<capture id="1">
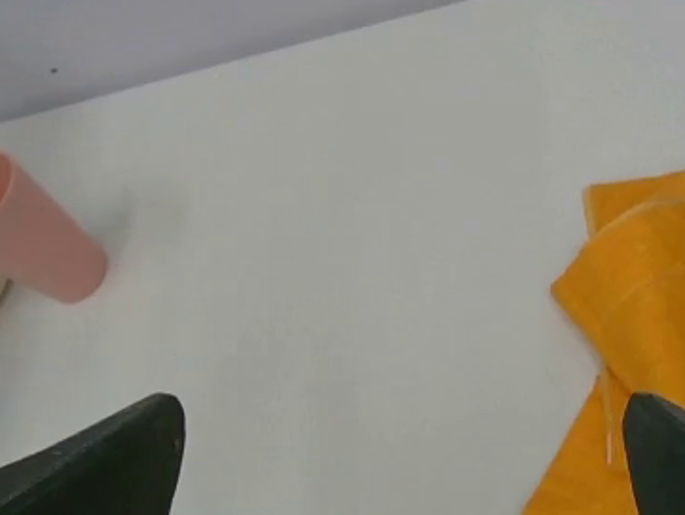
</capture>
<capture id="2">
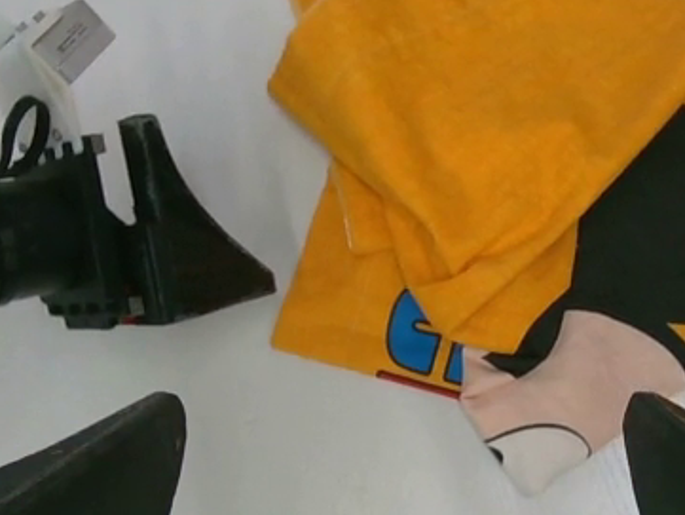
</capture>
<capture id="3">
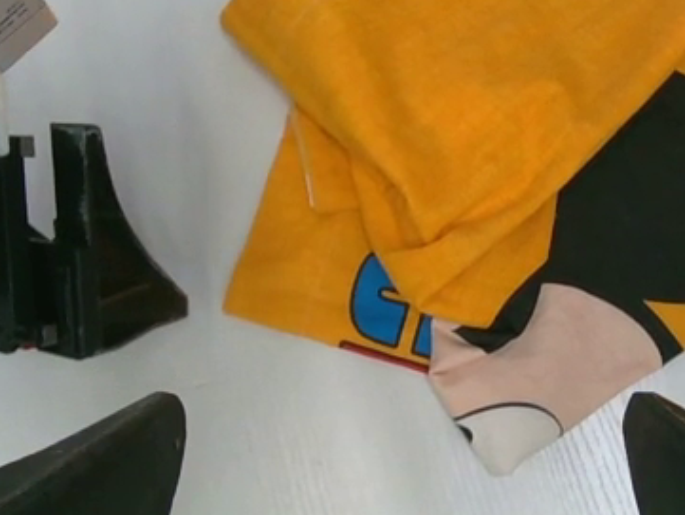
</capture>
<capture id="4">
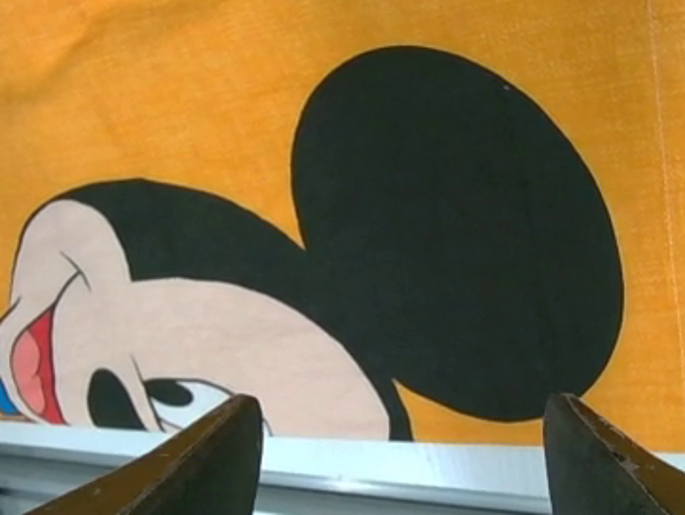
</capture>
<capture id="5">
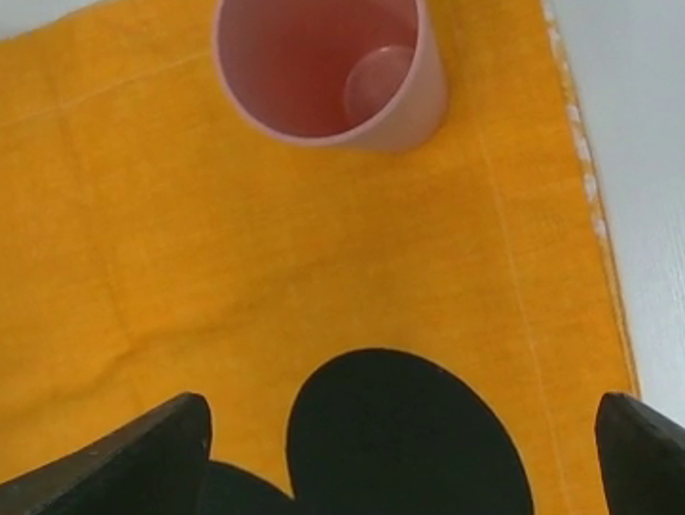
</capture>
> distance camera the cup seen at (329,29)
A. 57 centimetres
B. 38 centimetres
B
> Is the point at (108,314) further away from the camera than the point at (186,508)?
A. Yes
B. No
A
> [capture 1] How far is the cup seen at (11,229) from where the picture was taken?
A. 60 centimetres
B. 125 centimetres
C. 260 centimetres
A
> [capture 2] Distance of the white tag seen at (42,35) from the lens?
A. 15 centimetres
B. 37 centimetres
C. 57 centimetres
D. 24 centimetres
B
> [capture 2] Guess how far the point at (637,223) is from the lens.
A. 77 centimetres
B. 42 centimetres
B
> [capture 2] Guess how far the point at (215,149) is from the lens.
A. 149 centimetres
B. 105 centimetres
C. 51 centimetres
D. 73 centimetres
C
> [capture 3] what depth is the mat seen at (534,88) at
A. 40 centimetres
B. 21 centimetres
A
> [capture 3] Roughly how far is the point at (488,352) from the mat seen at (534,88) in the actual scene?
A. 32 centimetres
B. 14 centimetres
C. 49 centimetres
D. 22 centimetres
B
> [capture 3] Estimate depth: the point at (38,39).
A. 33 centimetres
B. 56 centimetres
A
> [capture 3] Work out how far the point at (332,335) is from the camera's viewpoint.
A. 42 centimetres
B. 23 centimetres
A
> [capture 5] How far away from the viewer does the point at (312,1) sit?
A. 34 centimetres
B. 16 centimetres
A
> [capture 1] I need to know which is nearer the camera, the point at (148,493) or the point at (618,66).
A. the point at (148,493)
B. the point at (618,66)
A
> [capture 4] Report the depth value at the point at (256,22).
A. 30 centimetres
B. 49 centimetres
A
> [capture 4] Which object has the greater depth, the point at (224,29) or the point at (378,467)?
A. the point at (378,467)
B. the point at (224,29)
A
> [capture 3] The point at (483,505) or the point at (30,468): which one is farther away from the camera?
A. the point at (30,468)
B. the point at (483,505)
B
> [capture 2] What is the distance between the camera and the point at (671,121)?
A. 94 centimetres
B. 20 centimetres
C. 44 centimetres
C
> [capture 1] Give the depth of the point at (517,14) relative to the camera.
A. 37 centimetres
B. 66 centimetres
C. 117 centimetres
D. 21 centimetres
B
